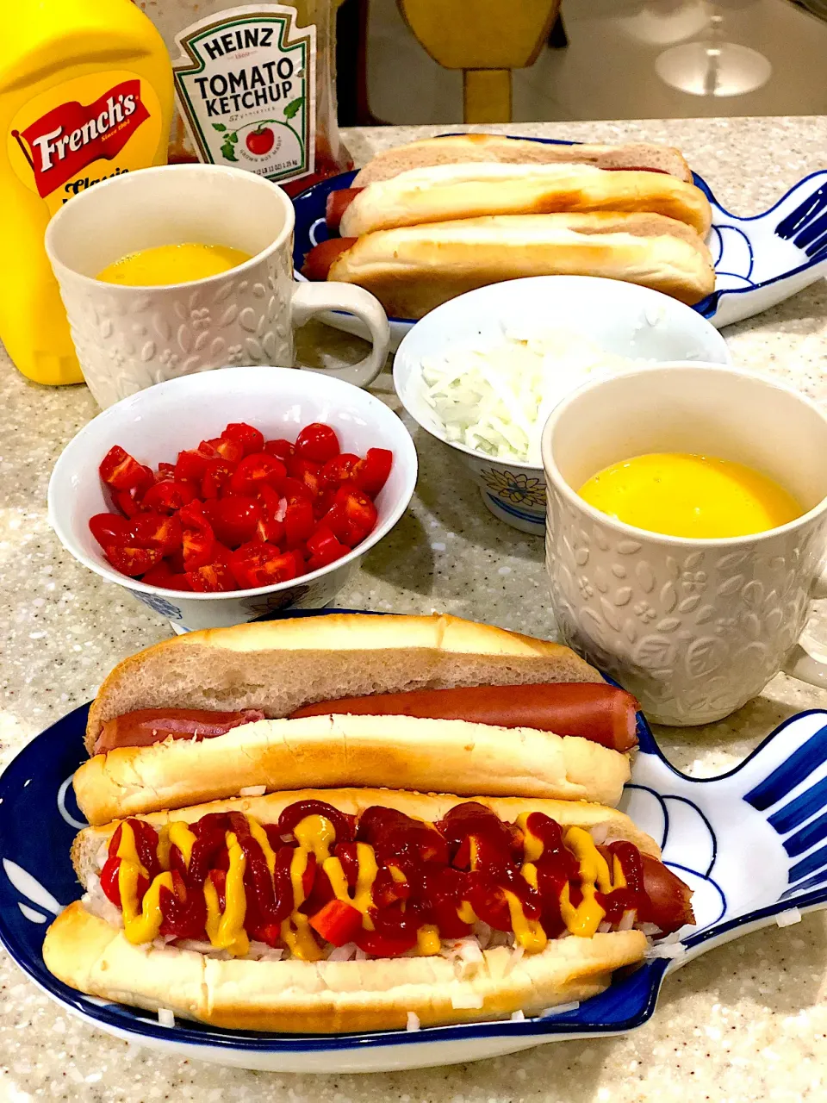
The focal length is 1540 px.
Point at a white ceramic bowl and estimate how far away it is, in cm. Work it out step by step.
Pixel: (201, 420)
Edge pixels: (48, 503), (413, 444)
Apparent size = √((413 − 48)² + (503 − 444)²) = 370 px
Physical size ≈ 11.7 cm
Distance = focal length × physical size ÷ apparent size = 1540 × 11.7 ÷ 370 = 48.7 cm
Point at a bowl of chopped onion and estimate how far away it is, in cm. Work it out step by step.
Pixel: (532, 369)
Edge pixels: (420, 425), (675, 299)
Apparent size = √((675 − 420)² + (425 − 299)²) = 284 px
Physical size ≈ 9.7 cm
Distance = focal length × physical size ÷ apparent size = 1540 × 9.7 ÷ 284 = 52.6 cm
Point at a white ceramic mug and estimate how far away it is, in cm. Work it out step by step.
Pixel: (197, 307)
Edge pixels: (48, 257), (382, 310)
Apparent size = √((382 − 48)² + (310 − 257)²) = 338 px
Physical size ≈ 11.2 cm
Distance = focal length × physical size ÷ apparent size = 1540 × 11.2 ÷ 338 = 51.0 cm
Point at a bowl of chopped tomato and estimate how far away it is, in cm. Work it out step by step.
Pixel: (234, 493)
Edge pixels: (52, 520), (416, 464)
Apparent size = √((416 − 52)² + (520 − 464)²) = 368 px
Physical size ≈ 11.3 cm
Distance = focal length × physical size ÷ apparent size = 1540 × 11.3 ÷ 368 = 47.3 cm
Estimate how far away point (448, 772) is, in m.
0.412
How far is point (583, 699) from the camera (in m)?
0.416
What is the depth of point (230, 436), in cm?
48.4
